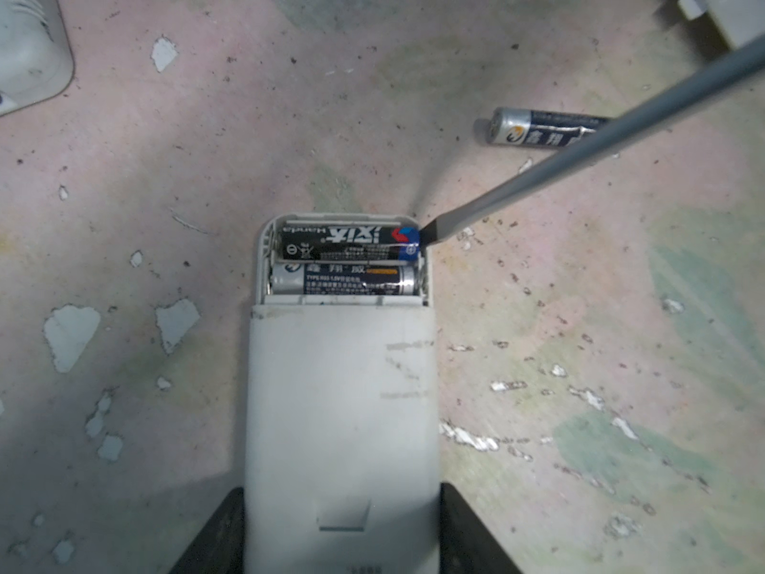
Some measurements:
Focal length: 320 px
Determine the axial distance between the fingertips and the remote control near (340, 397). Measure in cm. 0.6
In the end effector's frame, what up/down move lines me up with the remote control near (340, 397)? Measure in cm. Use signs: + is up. 3.0
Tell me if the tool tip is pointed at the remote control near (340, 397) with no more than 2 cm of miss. No
